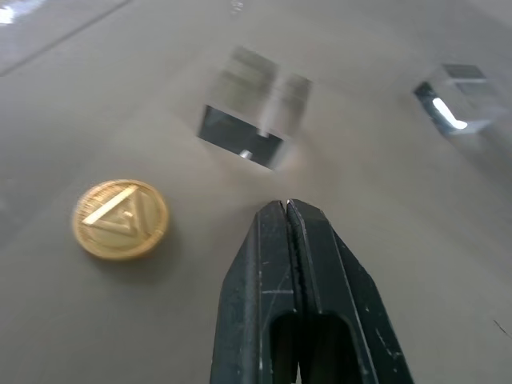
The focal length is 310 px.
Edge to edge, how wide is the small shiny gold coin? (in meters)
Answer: 0.028 metres
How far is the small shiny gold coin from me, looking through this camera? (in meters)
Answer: 0.096 metres
